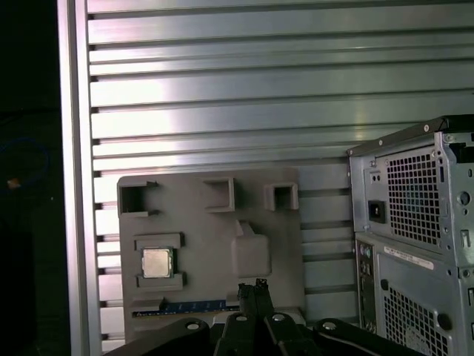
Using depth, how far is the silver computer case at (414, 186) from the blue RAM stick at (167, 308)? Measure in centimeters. 28.6 cm
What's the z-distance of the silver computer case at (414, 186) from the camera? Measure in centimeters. 25.5 cm
